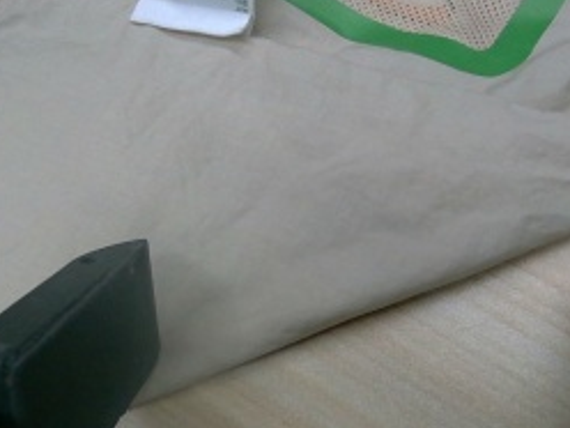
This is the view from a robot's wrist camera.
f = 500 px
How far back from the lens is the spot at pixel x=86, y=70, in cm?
13.4cm
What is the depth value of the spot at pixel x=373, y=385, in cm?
9.2cm
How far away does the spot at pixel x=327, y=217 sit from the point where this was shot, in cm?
10.7cm
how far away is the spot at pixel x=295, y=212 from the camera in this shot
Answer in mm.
109mm
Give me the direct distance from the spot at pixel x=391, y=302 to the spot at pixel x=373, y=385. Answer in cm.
1.6cm
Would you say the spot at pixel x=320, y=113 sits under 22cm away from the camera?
yes
